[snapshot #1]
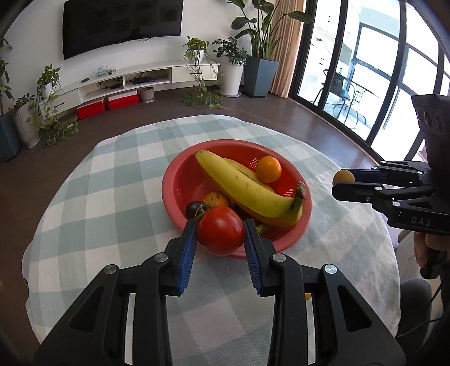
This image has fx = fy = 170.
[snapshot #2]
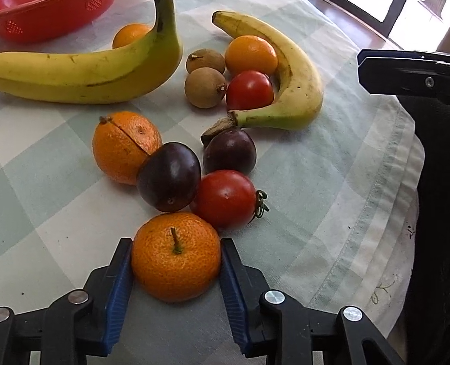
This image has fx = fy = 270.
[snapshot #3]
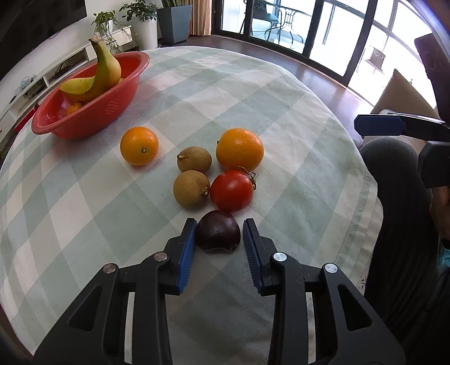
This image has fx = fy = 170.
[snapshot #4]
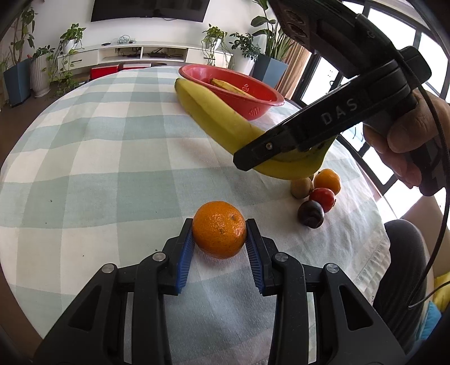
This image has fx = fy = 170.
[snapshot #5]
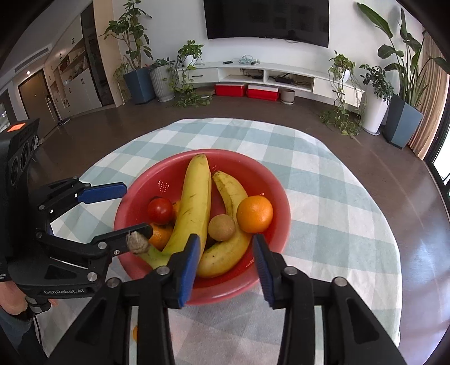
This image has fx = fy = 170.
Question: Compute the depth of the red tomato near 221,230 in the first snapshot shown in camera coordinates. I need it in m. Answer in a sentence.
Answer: From where the picture was taken, the red tomato near 221,230 in the first snapshot shown is about 0.106 m away.

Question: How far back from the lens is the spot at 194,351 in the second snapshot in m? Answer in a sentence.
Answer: From the look of it, the spot at 194,351 in the second snapshot is 0.109 m from the camera.

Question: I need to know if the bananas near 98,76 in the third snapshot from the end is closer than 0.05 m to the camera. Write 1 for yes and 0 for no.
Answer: 0

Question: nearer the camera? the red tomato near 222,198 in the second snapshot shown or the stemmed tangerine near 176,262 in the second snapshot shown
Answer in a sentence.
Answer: Of the red tomato near 222,198 in the second snapshot shown and the stemmed tangerine near 176,262 in the second snapshot shown, nearest the camera position is the stemmed tangerine.

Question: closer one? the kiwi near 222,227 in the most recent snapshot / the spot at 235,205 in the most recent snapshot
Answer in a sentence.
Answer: Between the kiwi near 222,227 in the most recent snapshot and the spot at 235,205 in the most recent snapshot, the one that comes first in depth is the kiwi near 222,227 in the most recent snapshot.

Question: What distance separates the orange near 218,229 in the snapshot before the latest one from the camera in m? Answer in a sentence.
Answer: Looking through the camera, the orange near 218,229 in the snapshot before the latest one is about 0.099 m away.

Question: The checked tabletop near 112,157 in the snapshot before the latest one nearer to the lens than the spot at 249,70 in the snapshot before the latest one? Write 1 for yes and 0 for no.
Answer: 1

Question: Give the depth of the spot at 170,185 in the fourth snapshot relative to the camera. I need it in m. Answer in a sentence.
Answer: From where the picture was taken, the spot at 170,185 in the fourth snapshot is about 0.160 m away.

